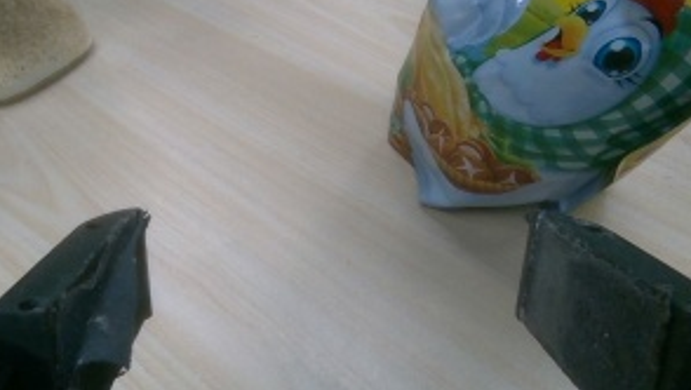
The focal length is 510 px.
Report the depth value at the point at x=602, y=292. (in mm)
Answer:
83 millimetres
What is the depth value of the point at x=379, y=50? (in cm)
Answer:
26.1 centimetres
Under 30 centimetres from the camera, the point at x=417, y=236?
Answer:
yes
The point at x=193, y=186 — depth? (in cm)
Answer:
20.3 centimetres
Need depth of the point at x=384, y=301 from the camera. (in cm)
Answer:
17.5 centimetres
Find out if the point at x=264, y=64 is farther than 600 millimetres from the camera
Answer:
no
